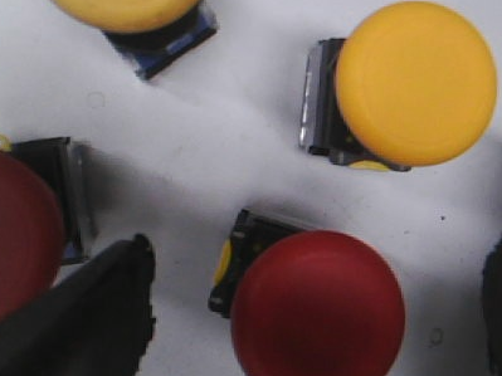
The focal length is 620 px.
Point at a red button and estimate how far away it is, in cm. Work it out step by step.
Location: (318, 304)
Edge pixels: (232, 320), (404, 320)
Size in pixels = 404 − 232 = 172 px
Real size ≈ 3.8 cm
Distance = focal length × real size ÷ size in pixels = 620 × 3.8 ÷ 172 = 13.7 cm
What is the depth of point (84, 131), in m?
0.196
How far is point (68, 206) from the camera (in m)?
0.168
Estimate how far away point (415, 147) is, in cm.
14.1
